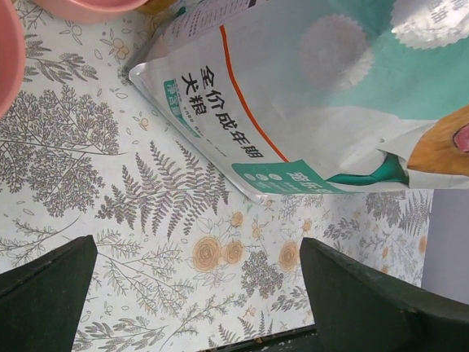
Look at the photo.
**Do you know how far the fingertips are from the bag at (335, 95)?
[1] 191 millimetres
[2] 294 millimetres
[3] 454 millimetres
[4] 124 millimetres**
4

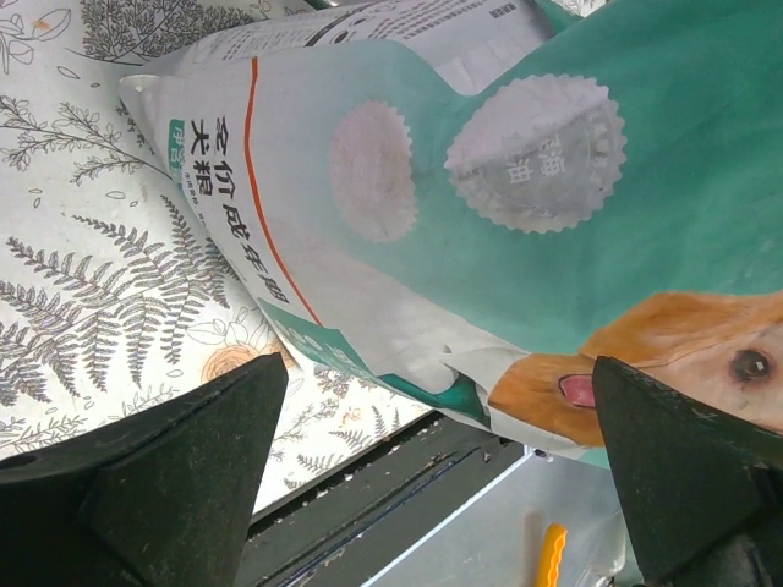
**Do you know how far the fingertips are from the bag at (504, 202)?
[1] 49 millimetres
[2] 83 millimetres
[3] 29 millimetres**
1

